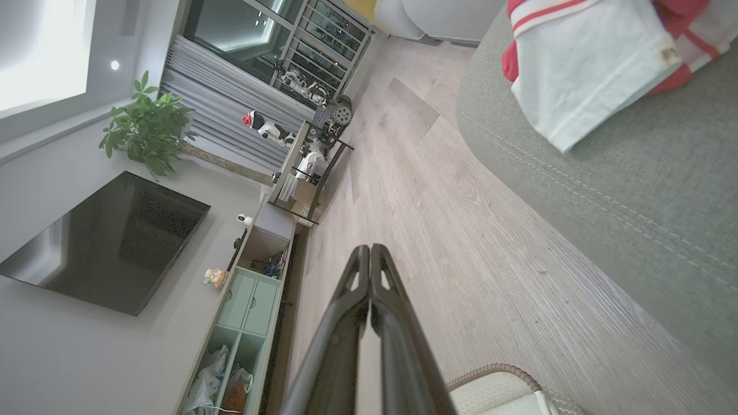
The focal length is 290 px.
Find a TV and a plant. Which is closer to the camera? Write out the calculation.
TV: pixel (98, 242), depth ~ 180.7 cm
Plant: pixel (147, 129), depth ~ 271.2 cm
Compare the depths: 180.7 < 271.2
Closer: TV
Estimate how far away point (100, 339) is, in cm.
149.1
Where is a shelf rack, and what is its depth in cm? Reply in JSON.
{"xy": [311, 161], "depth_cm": 310.1}
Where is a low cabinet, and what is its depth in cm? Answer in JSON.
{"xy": [242, 306], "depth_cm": 174.7}
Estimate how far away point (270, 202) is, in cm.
235.8
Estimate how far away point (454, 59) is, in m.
1.35
